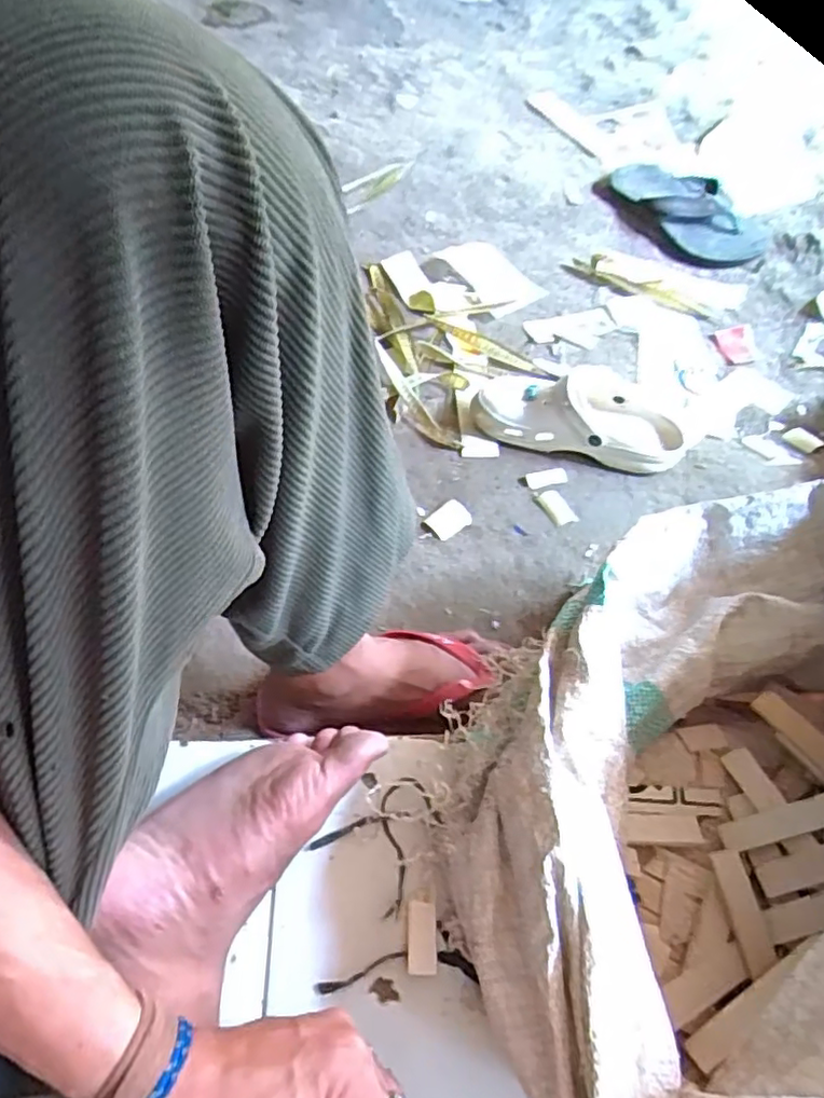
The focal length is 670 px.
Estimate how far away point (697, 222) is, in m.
1.00
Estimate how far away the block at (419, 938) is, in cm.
42.6
